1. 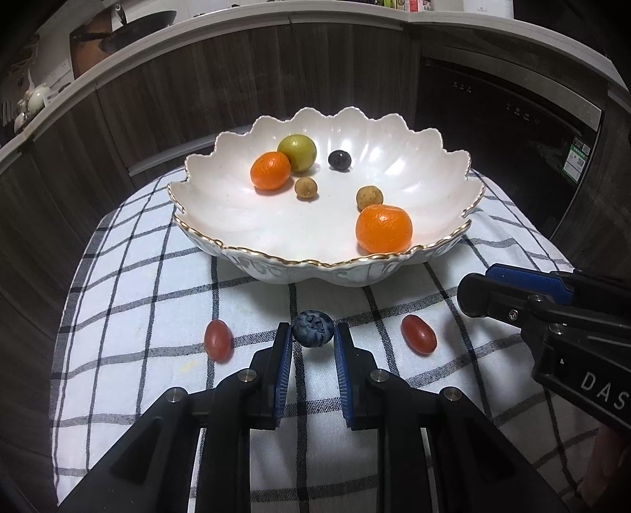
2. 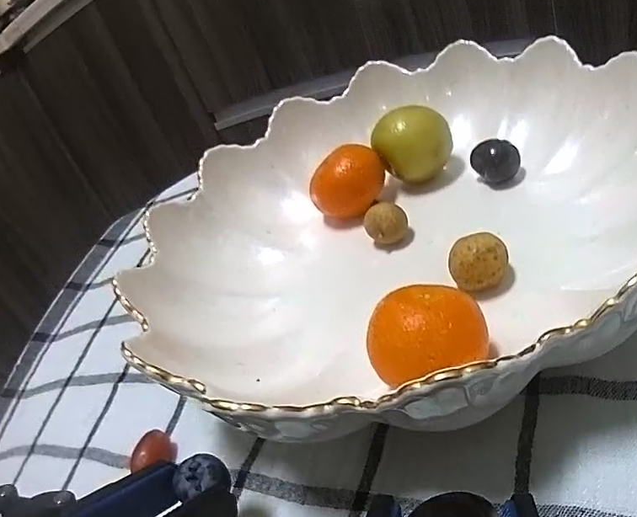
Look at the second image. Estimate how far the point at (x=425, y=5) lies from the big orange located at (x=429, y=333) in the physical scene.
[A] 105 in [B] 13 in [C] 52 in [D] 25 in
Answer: D
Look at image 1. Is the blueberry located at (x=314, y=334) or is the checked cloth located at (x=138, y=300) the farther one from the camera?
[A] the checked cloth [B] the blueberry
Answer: A
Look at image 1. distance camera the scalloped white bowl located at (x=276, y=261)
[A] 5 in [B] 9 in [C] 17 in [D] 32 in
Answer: A
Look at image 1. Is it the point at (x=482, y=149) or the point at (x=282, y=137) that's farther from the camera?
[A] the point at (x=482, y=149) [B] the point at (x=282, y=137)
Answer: A
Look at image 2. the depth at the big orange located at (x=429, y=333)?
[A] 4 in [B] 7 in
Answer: B
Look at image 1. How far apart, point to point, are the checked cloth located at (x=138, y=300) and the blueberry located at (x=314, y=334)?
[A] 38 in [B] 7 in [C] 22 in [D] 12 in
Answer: B
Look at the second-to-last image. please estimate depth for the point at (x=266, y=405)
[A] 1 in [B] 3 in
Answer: B
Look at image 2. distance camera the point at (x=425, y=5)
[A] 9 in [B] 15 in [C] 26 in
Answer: C
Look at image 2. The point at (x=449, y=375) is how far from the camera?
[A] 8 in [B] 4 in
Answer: B
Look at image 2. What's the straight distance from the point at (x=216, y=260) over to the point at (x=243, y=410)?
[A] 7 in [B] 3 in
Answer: A
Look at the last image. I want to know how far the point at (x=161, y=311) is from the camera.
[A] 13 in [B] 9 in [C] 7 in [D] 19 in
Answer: B
